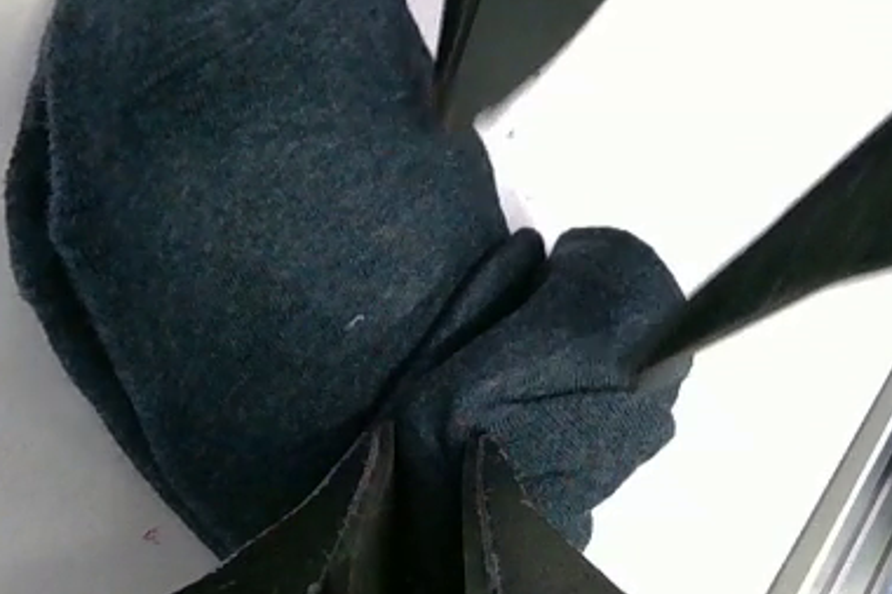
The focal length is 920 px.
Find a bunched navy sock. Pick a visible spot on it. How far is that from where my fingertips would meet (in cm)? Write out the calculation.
Where the fingertips would meet: at (431, 453), depth ≈ 14.9 cm
Bunched navy sock: at (264, 294), depth ≈ 13.5 cm
Ahead = object depth - fingertip depth = 13.5 - 14.9 = -1.4 cm
Right of the fingertips ≈ -2.4 cm
Down from the fingertips ≈ -2.5 cm
Distance = √(ahead² + right² + down²) = √((-1.4)² + (-2.4)² + (-2.5)²) = 3.7 cm
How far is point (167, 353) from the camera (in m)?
0.126
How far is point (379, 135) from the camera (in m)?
0.146
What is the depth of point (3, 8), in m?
0.114
